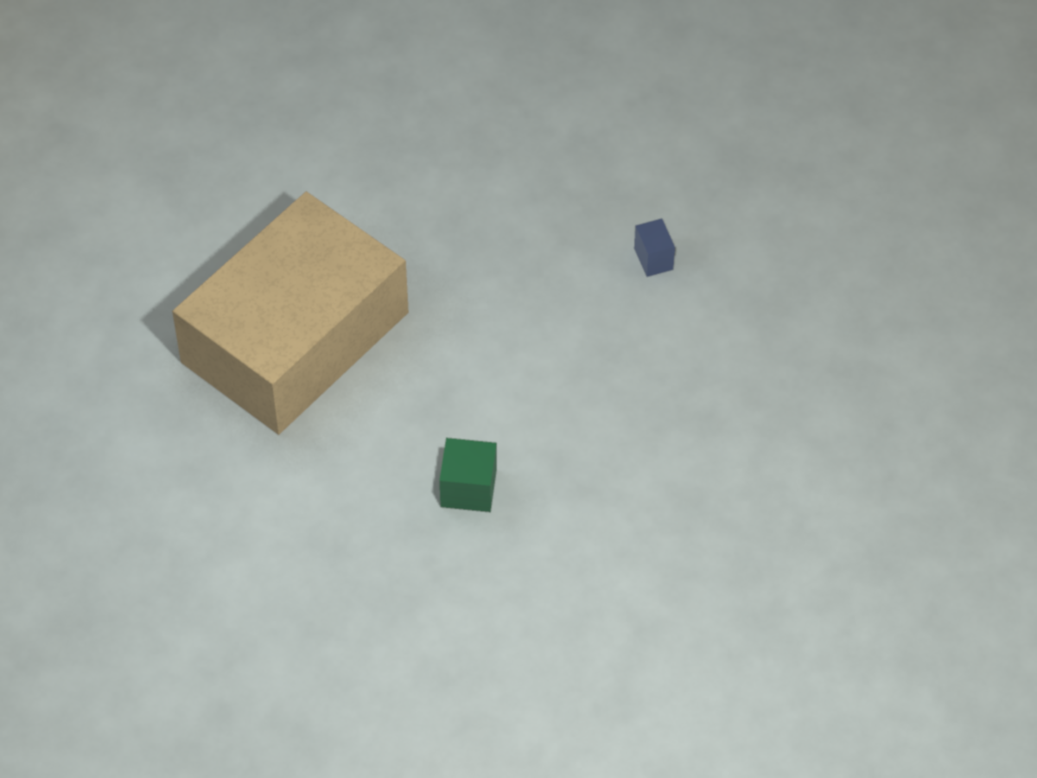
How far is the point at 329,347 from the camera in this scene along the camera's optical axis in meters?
2.95

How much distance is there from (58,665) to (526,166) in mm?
762

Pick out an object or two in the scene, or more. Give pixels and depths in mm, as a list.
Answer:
- block [654,247]: 3055 mm
- box [291,312]: 2944 mm

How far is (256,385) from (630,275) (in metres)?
0.43

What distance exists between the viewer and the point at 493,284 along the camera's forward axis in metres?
3.08

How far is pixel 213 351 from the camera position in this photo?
2943mm

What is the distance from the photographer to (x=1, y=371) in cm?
301.8

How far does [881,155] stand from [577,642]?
69.1 cm

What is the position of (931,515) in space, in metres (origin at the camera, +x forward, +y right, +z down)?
(2.921, 0.413, 0.127)

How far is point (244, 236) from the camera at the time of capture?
3.11 metres

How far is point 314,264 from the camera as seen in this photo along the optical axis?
2977 mm

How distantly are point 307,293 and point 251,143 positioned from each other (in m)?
0.29

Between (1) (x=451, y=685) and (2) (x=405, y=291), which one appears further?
(2) (x=405, y=291)

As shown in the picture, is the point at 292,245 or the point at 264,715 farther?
the point at 292,245

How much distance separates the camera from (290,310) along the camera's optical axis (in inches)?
115.93

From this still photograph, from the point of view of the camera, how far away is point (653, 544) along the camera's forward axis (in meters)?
2.90

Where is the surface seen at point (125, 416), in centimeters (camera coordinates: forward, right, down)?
(298.7, -40.2, 2.8)
